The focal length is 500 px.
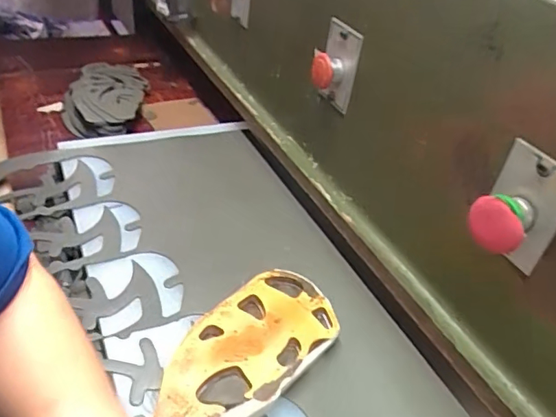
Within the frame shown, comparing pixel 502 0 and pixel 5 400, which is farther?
pixel 502 0

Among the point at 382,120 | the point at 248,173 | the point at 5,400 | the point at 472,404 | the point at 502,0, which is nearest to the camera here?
the point at 5,400

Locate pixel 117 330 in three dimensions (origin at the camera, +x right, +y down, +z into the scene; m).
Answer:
(-0.155, 0.118, 0.484)

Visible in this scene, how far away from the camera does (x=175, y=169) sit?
0.71 metres

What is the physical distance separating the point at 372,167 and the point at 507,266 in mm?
201

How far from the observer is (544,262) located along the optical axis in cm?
37.8

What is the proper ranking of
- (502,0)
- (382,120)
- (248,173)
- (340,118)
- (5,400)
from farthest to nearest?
1. (248,173)
2. (340,118)
3. (382,120)
4. (502,0)
5. (5,400)

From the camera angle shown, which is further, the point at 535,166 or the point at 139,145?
the point at 139,145

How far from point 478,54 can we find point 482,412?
30.3 cm

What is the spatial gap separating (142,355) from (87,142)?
14.90 inches

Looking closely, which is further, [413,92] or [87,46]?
[87,46]

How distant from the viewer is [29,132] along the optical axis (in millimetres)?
795

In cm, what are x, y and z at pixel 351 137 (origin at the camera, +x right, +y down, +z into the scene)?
(8.7, -8.5, 60.3)

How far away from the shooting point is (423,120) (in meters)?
0.48

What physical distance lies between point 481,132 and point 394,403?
0.26 metres

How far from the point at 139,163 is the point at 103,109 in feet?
0.49

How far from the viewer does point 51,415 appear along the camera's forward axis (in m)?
0.30

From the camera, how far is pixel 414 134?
19.47 inches

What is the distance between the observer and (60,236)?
57.8cm

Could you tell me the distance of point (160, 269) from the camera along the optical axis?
1.817 feet

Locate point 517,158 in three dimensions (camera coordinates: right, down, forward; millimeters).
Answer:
(182, -38, 384)

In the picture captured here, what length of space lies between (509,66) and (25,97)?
2.631 feet

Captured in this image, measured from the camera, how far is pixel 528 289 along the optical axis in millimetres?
401
